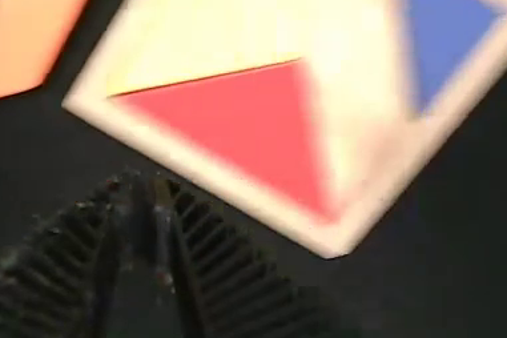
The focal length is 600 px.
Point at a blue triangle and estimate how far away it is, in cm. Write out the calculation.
Position in the image: (447, 16)
Edges: (410, 28), (496, 17)
Span in the image = sqrt((496 - 410)^2 + (28 - 17)^2) = 87 px
True span: about 3.0 cm
Depth = focal length * true span / span in the image = 600 * 3.0 / 87 = 20.7 cm
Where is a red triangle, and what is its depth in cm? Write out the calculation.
Position in the image: (249, 119)
Edges: (222, 158), (276, 65)
Span in the image = sqrt((276 - 222)^2 + (158 - 65)^2) = 108 px
True span: about 4.0 cm
Depth = focal length * true span / span in the image = 600 * 4.0 / 108 = 22.2 cm
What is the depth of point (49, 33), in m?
0.211
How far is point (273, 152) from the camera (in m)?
0.226
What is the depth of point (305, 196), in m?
0.233
